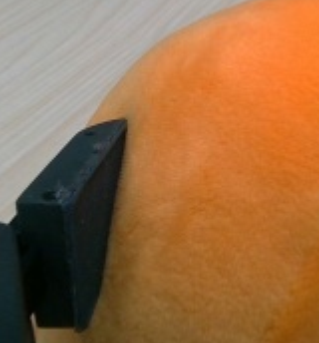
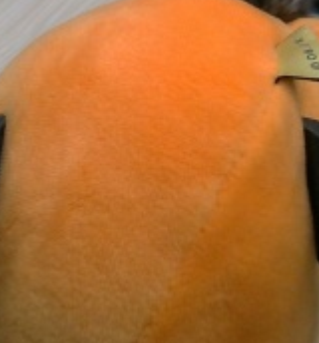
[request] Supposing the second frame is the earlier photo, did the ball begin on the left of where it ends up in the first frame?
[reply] yes
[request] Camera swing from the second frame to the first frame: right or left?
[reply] left
